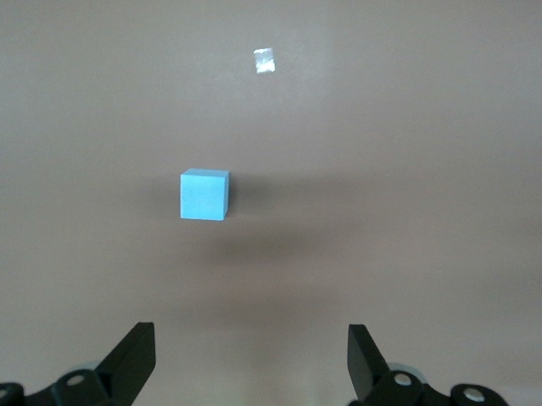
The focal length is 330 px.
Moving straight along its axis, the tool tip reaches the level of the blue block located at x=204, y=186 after 11 in.
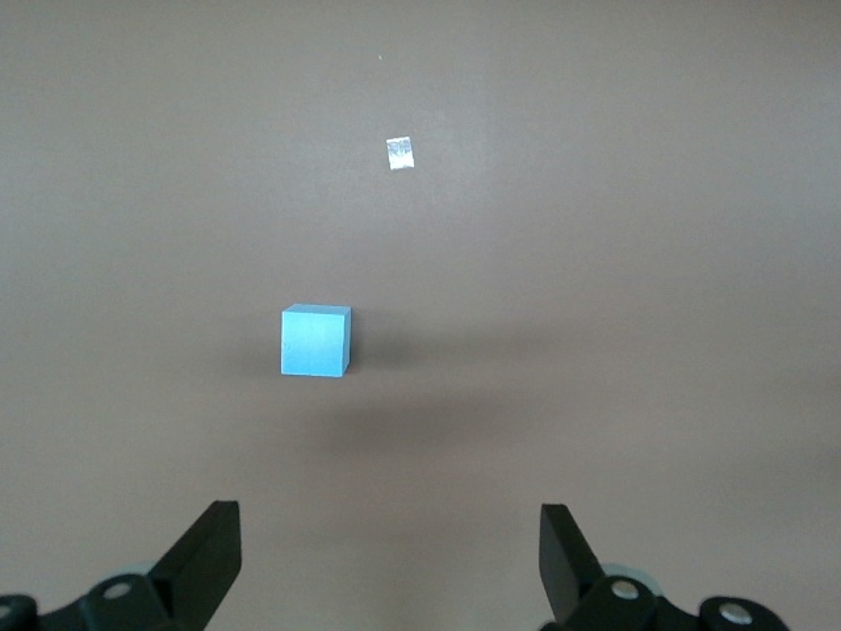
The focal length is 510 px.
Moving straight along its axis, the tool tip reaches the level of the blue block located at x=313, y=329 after 12 in.
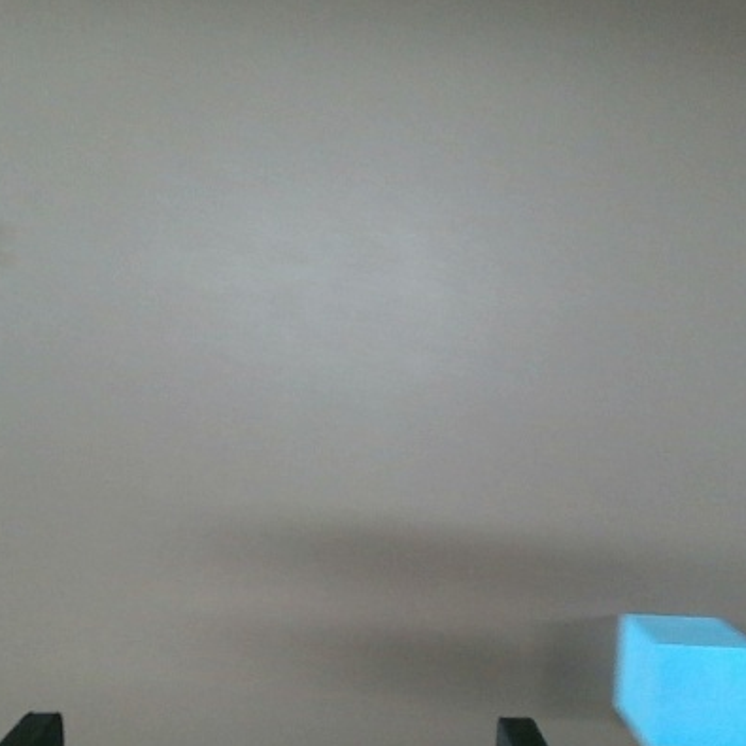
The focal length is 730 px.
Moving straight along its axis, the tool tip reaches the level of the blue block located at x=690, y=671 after 9 in.
